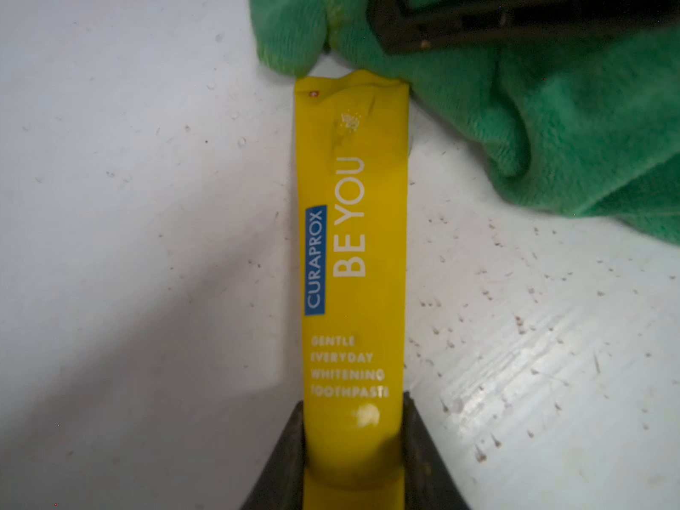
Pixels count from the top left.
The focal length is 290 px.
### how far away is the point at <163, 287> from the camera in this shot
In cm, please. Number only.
10.7

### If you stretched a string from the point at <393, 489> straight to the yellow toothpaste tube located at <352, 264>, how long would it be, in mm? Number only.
63

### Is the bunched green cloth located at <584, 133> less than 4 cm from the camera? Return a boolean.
false

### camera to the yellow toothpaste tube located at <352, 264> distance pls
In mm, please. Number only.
88

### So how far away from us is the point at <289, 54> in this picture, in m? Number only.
0.103

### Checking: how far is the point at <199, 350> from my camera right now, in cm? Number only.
10.3

